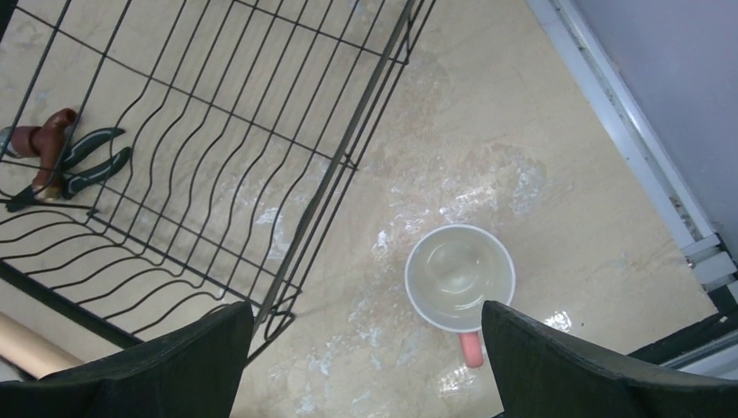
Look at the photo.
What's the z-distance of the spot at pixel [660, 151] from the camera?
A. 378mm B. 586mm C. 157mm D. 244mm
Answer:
A
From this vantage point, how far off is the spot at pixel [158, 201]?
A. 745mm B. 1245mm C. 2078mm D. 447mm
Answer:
D
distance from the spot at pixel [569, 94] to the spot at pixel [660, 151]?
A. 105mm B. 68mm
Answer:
A
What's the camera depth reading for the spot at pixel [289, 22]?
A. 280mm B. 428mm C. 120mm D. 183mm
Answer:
B
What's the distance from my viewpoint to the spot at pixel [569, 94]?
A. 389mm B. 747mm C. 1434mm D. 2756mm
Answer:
A
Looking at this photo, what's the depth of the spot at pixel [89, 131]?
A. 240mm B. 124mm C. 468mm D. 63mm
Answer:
C
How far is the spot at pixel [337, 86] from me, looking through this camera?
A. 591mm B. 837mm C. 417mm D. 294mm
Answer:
C
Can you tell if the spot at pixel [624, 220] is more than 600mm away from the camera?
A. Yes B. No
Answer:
B
